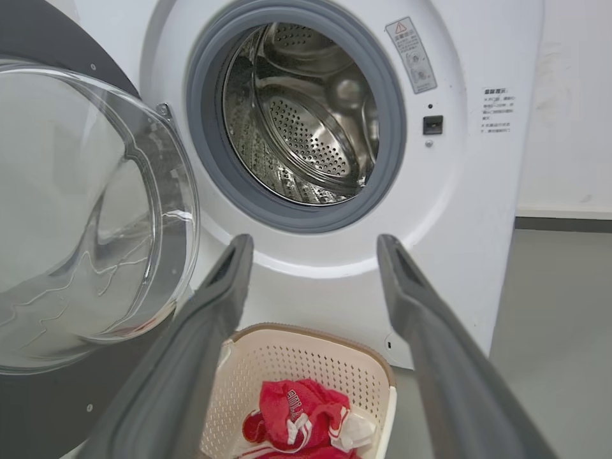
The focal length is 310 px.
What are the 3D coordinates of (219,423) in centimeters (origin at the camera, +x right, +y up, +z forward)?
(-14.6, -32.8, 52.8)

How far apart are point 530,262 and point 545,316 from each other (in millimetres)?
198

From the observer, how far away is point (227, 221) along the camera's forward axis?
0.593 m

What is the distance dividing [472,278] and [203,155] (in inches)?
18.41

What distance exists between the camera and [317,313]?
608 millimetres

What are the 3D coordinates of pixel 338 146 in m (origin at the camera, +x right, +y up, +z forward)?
(0.083, 0.220, 0.831)

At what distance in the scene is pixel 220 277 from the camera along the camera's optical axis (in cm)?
9.2

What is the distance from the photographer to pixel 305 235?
543 millimetres

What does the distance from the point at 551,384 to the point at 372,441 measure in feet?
1.148

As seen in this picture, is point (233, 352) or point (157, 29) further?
point (233, 352)

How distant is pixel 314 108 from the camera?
2.639 feet

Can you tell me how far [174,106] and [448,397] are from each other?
0.556 meters

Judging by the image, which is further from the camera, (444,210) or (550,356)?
(550,356)

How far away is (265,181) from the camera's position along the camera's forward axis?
767 mm

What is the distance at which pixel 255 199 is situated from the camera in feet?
1.876

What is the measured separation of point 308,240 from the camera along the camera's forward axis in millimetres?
545

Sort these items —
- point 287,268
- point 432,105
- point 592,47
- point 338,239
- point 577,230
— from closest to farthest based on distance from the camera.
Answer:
point 432,105
point 338,239
point 287,268
point 592,47
point 577,230

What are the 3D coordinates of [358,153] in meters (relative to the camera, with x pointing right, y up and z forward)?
(0.137, 0.200, 0.831)

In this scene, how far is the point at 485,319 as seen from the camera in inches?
18.70

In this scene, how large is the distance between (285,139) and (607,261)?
897mm

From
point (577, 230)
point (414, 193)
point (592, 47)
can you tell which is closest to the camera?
point (414, 193)

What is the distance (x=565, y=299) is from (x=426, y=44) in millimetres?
697

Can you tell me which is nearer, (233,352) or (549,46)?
(233,352)
